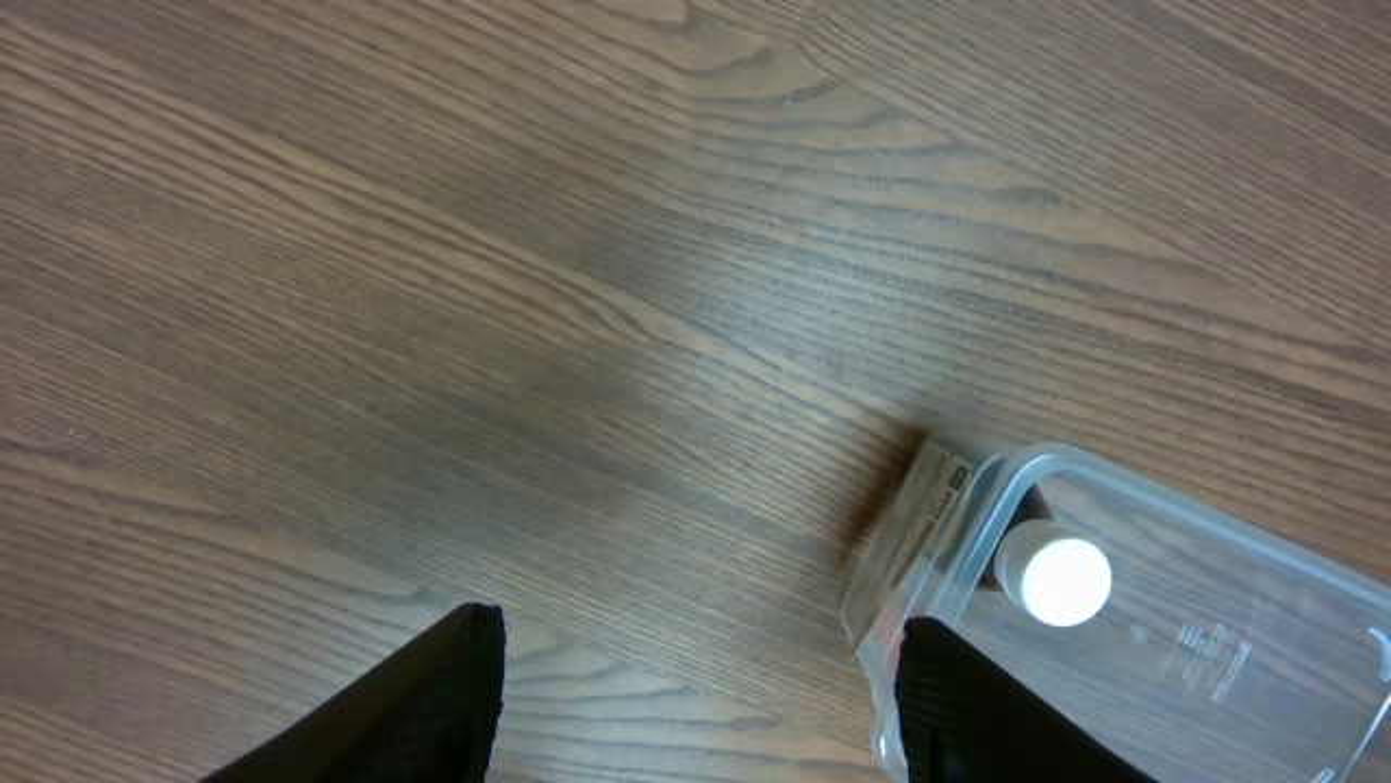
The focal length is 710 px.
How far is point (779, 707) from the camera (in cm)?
34.6
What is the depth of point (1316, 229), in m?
0.33
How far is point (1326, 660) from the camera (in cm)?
36.5
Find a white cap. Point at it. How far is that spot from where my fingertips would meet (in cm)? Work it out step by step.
Where the fingertips would meet: pixel (691, 643), depth ≈ 9.5 cm
White cap: pixel (1050, 564), depth ≈ 22.1 cm
Forward = object depth − fingertip depth = 22.1 − 9.5 = 12.6 cm
Right of the fingertips ≈ 11.2 cm
Down from the fingertips ≈ 2.0 cm
Straight-line distance = √(forward² + right² + down²) = √(12.6² + 11.2² + 2.0²) = 17.0 cm
